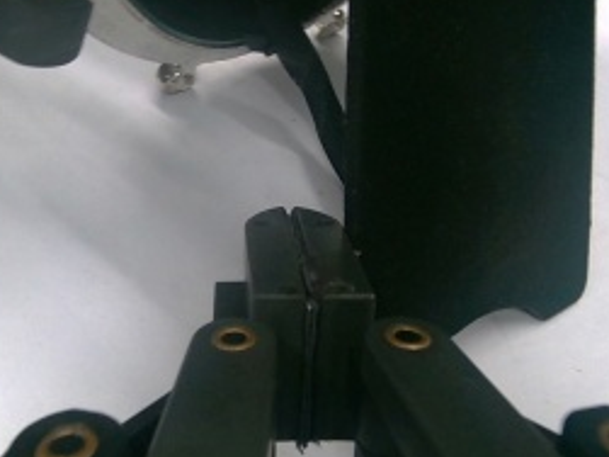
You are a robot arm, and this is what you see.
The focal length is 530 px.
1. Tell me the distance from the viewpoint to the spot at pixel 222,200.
14.5 centimetres
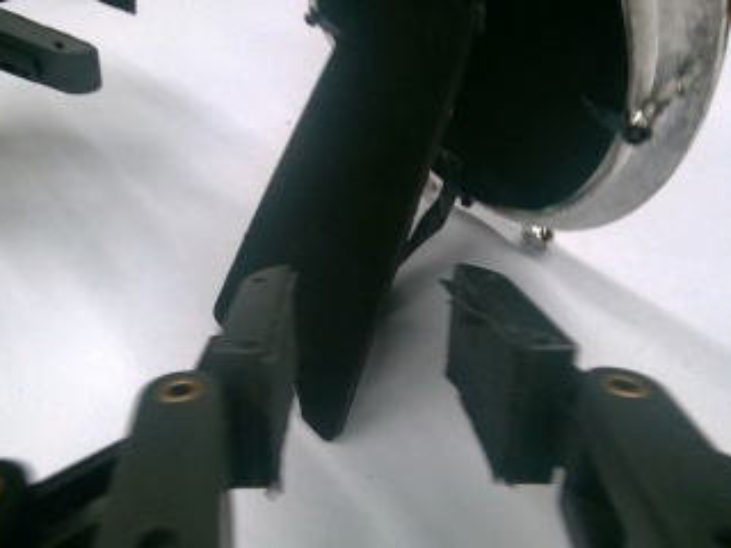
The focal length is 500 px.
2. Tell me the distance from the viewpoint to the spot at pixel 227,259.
21.2 centimetres
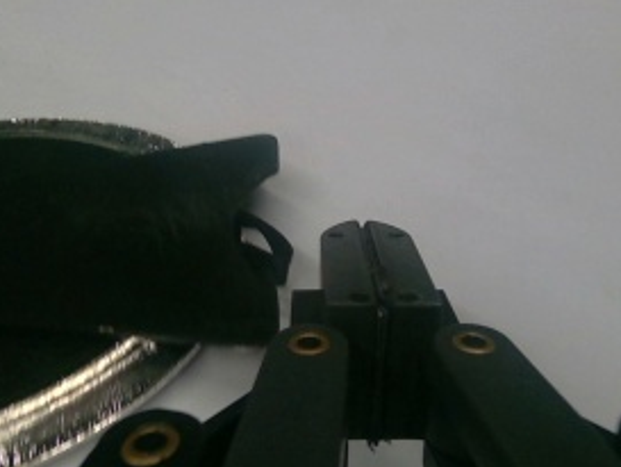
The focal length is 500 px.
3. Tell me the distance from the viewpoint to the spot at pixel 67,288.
12.8 centimetres
